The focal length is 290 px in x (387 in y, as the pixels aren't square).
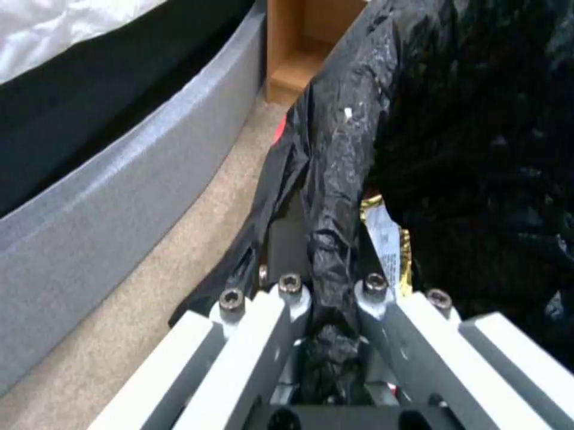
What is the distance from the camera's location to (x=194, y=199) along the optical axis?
0.671 m

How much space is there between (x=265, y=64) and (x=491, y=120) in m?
0.814

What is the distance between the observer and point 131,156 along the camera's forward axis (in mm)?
488

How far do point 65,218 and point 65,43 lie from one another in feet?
0.590

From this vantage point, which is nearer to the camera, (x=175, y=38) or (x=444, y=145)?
(x=444, y=145)

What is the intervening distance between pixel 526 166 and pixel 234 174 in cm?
61.9

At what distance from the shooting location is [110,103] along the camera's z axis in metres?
0.467

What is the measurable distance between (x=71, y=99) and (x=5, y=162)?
0.099m

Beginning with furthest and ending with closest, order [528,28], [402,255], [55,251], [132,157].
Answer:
[132,157], [55,251], [402,255], [528,28]

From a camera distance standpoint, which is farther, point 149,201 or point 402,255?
point 149,201

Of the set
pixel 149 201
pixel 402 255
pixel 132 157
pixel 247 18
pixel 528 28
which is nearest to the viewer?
pixel 528 28

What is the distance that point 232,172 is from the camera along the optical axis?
745mm

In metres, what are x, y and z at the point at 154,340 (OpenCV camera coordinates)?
(-0.228, 0.163, 0.500)

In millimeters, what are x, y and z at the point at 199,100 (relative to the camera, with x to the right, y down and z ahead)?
(-179, -176, 598)

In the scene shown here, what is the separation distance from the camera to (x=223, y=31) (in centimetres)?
71.2

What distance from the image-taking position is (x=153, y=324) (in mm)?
515

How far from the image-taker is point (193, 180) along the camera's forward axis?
0.648m

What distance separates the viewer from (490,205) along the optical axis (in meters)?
0.220

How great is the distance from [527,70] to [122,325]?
0.588 metres

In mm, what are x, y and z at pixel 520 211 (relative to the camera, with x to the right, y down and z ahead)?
(170, -1, 211)

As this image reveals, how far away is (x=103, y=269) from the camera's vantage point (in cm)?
50.6

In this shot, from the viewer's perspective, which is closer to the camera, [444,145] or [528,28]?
[528,28]

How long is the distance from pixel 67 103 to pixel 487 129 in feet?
1.641
